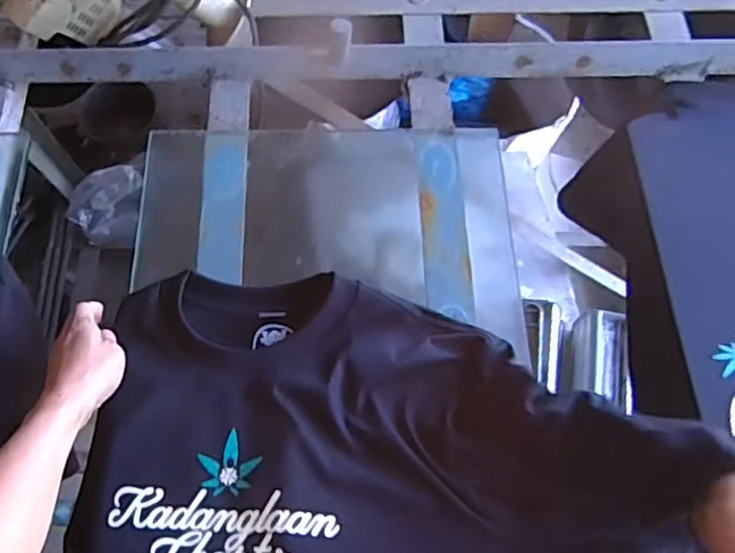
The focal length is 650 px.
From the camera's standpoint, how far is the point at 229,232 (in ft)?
2.399

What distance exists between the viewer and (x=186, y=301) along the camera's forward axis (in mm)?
640

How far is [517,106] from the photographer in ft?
6.031

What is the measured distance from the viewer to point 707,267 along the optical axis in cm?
75.5

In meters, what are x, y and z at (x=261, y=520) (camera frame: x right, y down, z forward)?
(-0.095, 0.217, 0.550)

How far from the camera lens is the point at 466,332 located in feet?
2.159

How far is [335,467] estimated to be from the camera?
1.927 feet

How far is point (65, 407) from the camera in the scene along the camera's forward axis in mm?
493

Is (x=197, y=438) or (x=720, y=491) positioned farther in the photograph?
(x=197, y=438)

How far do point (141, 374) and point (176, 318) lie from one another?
0.214 feet

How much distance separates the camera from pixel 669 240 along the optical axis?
0.776 m

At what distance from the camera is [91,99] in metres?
1.885

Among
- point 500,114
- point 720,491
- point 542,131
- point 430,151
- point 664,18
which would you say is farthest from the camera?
point 500,114

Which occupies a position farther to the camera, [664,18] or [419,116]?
[664,18]

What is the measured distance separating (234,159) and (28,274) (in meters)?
0.933

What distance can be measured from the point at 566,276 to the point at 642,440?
2.975 feet

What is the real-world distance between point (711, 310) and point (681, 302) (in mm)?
28

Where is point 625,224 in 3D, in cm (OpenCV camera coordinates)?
(29.7, -5.5, 84.5)

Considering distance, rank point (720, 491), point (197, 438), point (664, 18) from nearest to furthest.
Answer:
point (720, 491), point (197, 438), point (664, 18)

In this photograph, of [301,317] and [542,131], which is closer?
[301,317]

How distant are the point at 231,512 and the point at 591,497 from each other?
0.306 meters

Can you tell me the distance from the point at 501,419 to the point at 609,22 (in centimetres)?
65.4

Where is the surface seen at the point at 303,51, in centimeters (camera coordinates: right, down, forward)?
(-8.3, -26.4, 81.9)
